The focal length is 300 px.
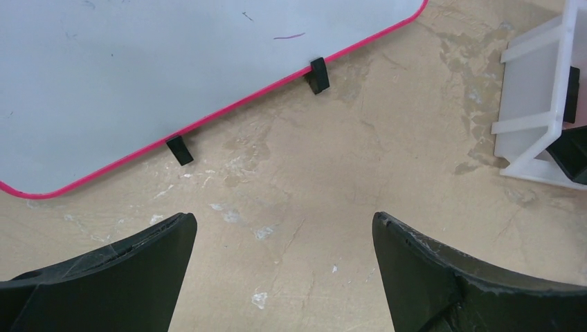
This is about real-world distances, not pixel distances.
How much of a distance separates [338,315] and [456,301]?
0.923 feet

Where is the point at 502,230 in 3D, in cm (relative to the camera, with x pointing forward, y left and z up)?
(36.1, -25.0, -7.6)

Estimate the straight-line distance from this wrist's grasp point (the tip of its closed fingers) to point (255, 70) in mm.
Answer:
164

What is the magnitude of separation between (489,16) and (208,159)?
1.243 ft

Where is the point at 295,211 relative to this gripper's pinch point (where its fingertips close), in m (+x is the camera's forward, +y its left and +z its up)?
(0.167, -0.006, -0.021)

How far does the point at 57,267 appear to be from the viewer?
0.258ft

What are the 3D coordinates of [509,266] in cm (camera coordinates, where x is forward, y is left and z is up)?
(36.2, -26.0, -12.0)

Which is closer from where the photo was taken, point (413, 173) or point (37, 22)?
point (37, 22)

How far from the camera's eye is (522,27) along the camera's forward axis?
1.221 ft

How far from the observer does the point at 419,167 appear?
34.2 cm

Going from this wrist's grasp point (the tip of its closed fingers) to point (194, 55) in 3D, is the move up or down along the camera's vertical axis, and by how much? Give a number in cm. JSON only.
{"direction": "up", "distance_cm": 11.4}

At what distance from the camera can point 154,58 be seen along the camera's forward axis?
0.729 feet

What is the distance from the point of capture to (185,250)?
0.13 metres

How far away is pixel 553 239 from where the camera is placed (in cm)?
37.4

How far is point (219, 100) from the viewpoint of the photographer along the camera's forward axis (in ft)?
0.88

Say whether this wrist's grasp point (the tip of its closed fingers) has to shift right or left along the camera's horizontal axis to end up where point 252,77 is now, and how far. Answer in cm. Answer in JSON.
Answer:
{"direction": "left", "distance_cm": 3.3}

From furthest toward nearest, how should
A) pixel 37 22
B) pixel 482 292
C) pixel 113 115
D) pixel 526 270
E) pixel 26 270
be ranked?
pixel 526 270
pixel 26 270
pixel 113 115
pixel 37 22
pixel 482 292

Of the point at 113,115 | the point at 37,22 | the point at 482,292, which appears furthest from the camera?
the point at 113,115

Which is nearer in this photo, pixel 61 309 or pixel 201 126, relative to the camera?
pixel 61 309

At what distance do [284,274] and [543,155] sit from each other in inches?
13.58

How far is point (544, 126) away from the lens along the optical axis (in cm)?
28.9

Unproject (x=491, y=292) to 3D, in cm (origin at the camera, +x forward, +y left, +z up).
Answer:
(5.9, -3.9, -2.5)

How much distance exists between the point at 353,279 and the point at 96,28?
318mm

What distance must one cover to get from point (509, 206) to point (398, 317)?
0.34 m

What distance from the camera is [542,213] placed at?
372 mm

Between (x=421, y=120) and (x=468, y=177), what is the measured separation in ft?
0.29
